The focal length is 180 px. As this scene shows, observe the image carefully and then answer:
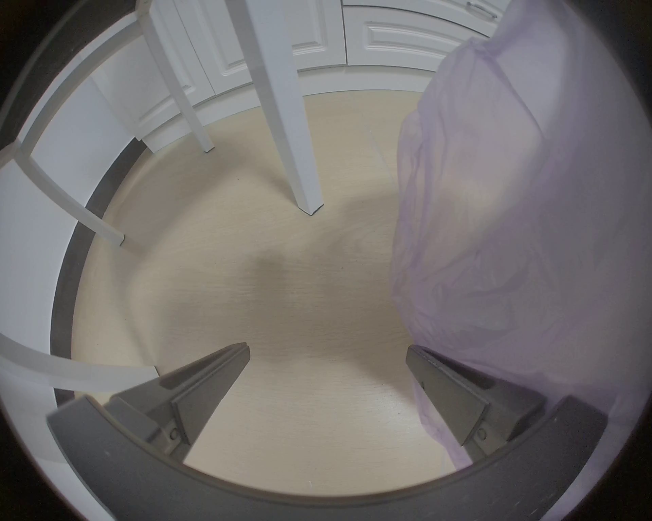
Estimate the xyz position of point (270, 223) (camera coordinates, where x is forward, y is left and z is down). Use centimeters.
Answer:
(22.6, 7.3, -5.1)

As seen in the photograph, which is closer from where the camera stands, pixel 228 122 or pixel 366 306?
pixel 366 306

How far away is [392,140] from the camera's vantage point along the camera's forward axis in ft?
0.909

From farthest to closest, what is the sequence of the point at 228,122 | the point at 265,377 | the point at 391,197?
the point at 228,122
the point at 391,197
the point at 265,377

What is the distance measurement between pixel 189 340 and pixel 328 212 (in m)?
0.244

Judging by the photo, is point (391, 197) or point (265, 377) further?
point (391, 197)

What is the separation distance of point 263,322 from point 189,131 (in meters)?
0.744

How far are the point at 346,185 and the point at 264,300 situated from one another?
18.8cm

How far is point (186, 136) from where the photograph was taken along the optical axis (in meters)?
0.445

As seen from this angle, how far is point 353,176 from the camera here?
0.246 m

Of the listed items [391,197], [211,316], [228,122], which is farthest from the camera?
[228,122]

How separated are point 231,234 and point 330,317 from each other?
6.95 inches

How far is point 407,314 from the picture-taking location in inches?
6.52

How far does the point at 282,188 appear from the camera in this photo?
251 mm

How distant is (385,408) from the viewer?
0.132 meters

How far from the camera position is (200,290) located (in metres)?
0.201

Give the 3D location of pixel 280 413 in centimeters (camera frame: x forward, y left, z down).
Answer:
(13.9, 4.5, 15.3)

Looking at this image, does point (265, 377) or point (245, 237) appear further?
point (245, 237)

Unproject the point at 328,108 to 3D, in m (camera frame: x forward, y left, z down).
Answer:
(0.359, -0.009, -0.390)

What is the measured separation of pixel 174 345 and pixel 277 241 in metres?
0.202

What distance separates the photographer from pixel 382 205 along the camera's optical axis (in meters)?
0.219

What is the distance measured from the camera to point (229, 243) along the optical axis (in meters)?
0.223

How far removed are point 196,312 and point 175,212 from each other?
226 millimetres
